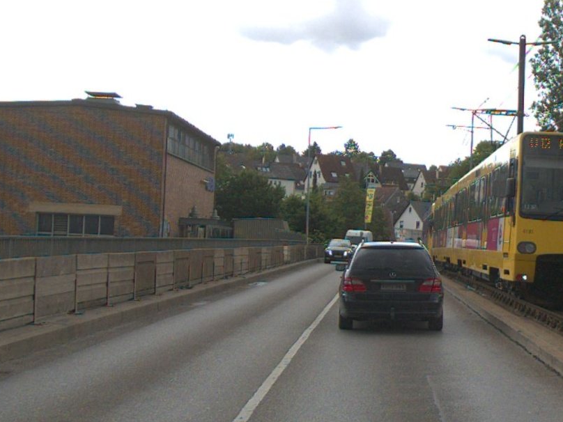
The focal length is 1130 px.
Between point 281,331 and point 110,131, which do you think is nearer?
point 281,331

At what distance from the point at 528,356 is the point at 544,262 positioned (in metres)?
8.70

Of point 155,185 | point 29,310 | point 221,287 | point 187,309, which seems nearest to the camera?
point 29,310

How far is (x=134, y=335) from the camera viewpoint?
1811 centimetres

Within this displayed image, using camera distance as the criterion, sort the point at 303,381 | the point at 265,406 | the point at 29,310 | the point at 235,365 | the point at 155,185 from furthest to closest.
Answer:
the point at 155,185, the point at 29,310, the point at 235,365, the point at 303,381, the point at 265,406

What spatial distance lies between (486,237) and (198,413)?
1941cm

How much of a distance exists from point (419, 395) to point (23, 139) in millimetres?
65752

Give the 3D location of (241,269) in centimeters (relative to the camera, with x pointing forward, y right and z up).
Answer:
(3876, -134, -192)

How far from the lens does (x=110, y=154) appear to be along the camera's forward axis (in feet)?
242

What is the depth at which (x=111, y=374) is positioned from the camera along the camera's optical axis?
42.7ft

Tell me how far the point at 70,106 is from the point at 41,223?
7386 mm

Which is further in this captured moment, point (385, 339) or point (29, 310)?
point (385, 339)

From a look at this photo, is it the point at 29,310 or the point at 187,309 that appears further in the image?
the point at 187,309

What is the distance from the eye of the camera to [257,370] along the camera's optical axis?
13446 mm

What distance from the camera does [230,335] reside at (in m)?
18.1

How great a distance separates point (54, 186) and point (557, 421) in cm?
6687

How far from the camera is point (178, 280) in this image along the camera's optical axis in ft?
88.4

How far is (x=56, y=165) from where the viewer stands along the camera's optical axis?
7419 centimetres

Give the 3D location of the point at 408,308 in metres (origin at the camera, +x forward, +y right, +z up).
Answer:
(17.85, 2.02, -1.49)

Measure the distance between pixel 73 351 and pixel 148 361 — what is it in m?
1.57

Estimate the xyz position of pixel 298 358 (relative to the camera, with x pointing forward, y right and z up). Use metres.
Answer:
(14.77, 0.23, -1.84)

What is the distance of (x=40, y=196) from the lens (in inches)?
2924

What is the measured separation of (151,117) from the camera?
242 feet
